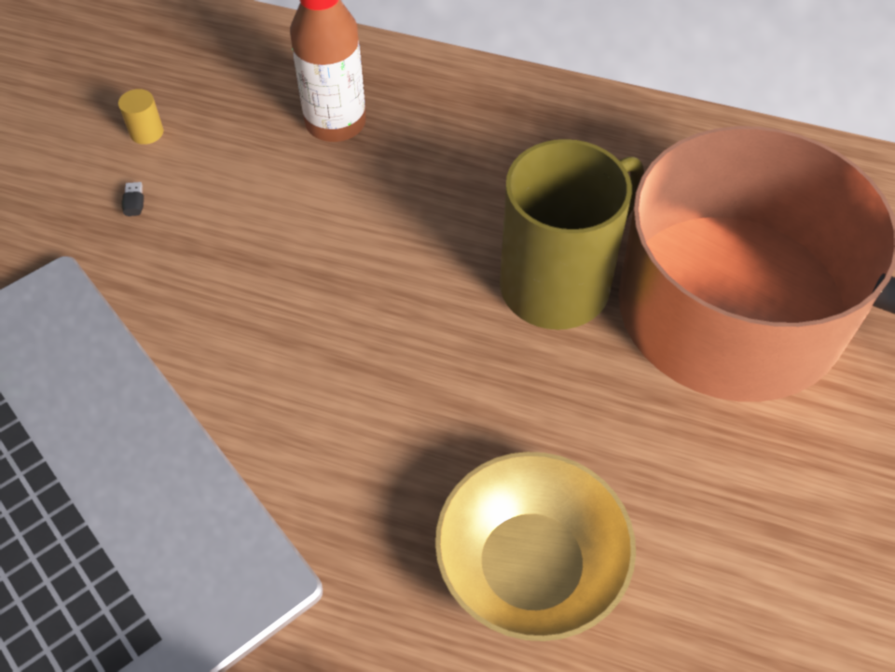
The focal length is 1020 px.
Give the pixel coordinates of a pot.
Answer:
[753, 260]

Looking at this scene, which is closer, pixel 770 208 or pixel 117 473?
pixel 117 473

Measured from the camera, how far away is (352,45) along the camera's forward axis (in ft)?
2.52

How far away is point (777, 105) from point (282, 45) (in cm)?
153.7

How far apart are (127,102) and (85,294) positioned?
175 millimetres

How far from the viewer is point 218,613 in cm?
60.4

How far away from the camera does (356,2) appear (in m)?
2.35

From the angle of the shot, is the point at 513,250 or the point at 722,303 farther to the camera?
the point at 722,303

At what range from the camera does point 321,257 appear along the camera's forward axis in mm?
768

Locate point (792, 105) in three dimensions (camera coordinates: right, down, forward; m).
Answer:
(0.734, -0.488, 2.160)

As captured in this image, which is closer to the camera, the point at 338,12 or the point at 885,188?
the point at 338,12

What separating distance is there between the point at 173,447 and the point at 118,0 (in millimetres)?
482

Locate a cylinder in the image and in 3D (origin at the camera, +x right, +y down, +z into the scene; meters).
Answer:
(141,116), at (-0.244, -0.175, 0.809)

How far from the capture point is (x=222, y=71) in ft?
2.89

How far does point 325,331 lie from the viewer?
73.0 cm

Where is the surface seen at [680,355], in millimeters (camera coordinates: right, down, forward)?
(156, 13, 680)

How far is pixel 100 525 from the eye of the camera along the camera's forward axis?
0.64 meters

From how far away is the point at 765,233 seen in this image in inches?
30.46

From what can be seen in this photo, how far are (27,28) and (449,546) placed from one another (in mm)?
629
